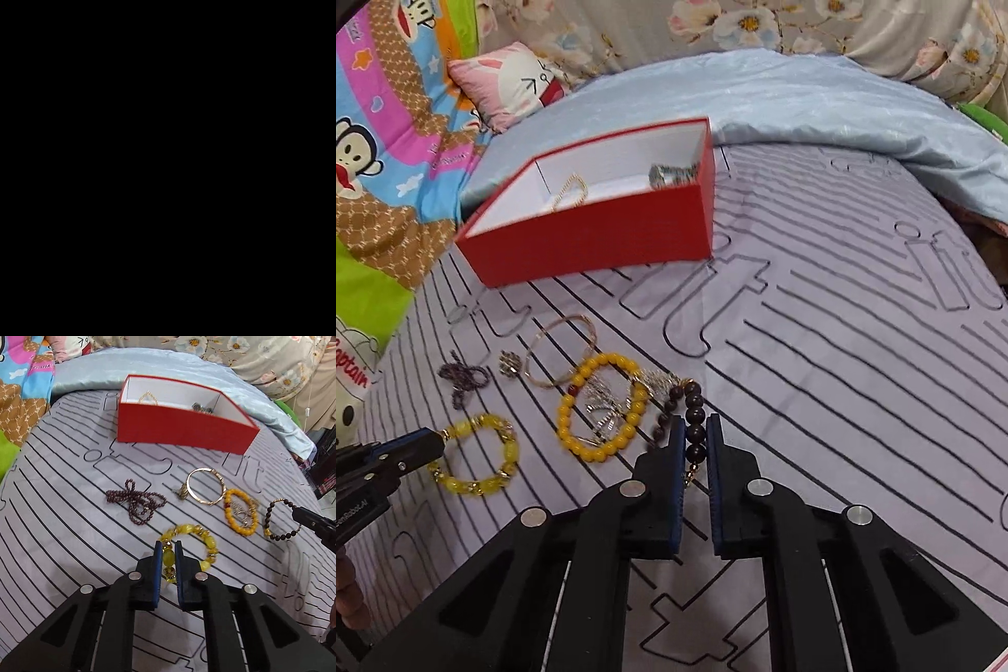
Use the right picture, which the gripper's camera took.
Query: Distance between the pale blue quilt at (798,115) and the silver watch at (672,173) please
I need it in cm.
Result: 23.3
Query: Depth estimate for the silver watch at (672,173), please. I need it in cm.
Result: 32.2
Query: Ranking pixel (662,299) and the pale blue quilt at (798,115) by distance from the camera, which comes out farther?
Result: pale blue quilt at (798,115)
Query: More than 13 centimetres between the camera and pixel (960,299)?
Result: yes
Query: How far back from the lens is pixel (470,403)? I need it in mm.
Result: 212
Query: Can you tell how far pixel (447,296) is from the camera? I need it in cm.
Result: 30.7
